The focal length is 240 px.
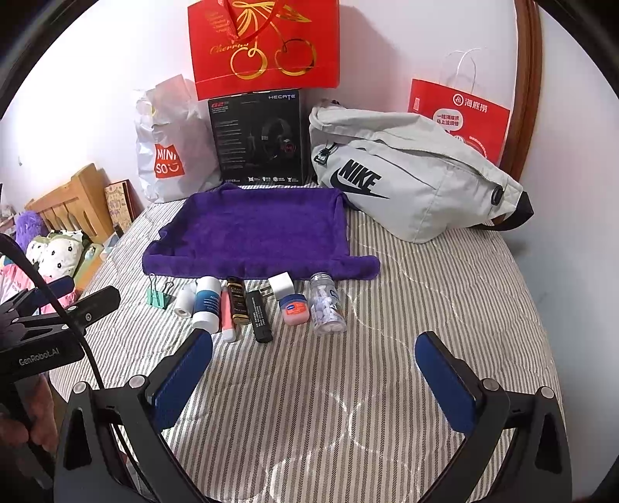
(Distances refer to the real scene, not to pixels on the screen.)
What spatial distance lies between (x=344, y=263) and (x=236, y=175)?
15.38 inches

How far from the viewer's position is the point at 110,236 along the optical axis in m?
0.65

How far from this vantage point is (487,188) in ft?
0.95

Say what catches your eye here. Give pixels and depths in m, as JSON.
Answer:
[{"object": "blue-white bottle", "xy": [205, 304], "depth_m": 0.279}, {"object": "purple towel", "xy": [255, 236], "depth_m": 0.415}, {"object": "black bar", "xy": [258, 315], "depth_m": 0.294}, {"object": "white charger", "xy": [280, 284], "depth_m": 0.313}, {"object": "Vaseline jar", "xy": [293, 309], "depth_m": 0.293}, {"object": "red paper bag", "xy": [460, 115], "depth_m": 0.356}]

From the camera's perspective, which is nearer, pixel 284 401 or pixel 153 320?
pixel 284 401

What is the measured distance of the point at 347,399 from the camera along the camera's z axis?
0.23 metres

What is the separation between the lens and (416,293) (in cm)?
32.5

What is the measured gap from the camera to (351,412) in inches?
8.52

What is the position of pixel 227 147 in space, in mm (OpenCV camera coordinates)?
(-204, -272, 487)

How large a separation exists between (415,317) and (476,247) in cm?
23.6

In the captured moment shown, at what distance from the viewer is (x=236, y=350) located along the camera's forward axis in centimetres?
26.8

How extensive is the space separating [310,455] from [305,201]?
429 mm

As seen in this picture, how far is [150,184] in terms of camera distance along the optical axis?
1.600ft

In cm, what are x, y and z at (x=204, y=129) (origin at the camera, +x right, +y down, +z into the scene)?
(-26.1, -31.6, 45.7)

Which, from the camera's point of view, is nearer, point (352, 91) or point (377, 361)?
point (377, 361)

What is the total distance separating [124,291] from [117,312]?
0.161 feet

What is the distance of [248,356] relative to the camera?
0.26 meters

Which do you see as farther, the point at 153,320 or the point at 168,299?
the point at 168,299
